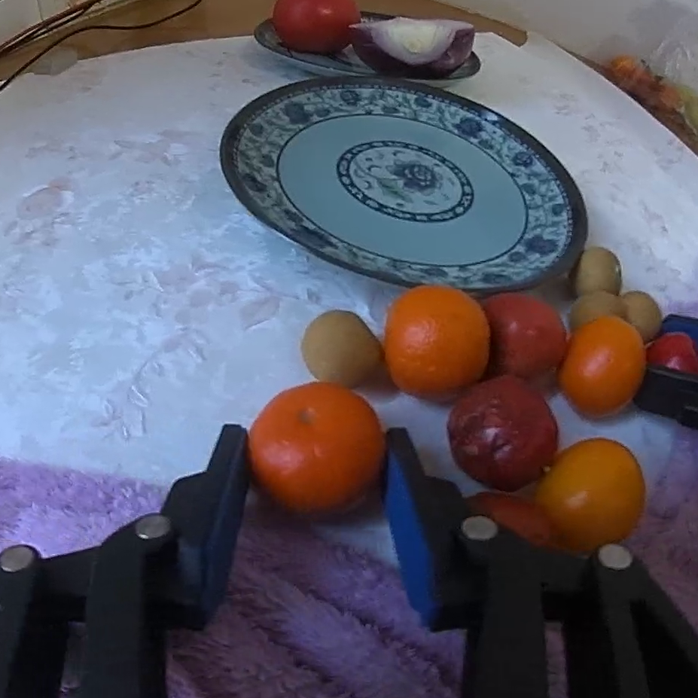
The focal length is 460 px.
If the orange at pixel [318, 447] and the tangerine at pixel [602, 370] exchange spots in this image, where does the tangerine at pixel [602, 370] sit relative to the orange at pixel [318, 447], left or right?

left

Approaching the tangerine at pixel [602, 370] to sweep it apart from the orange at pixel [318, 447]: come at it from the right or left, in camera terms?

left

